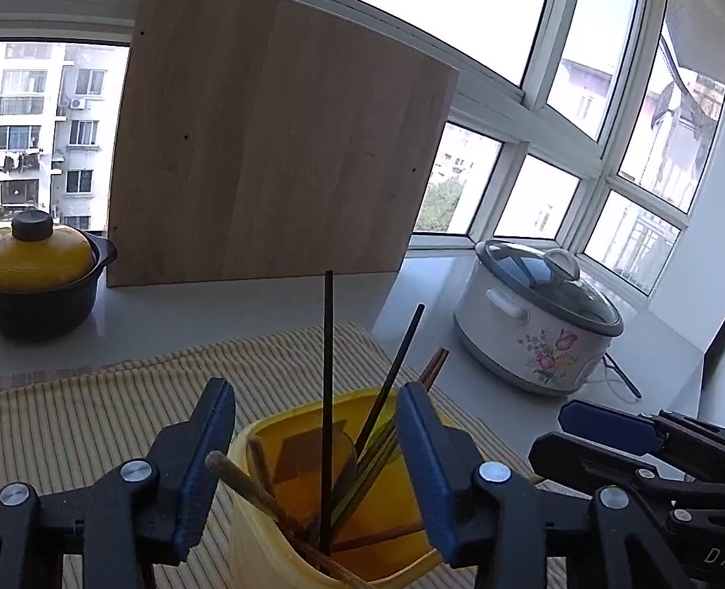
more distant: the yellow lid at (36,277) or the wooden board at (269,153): wooden board
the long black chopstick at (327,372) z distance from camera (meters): 0.24
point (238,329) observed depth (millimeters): 507
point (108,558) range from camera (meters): 0.05
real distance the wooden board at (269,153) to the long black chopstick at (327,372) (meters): 0.40
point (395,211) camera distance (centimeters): 75
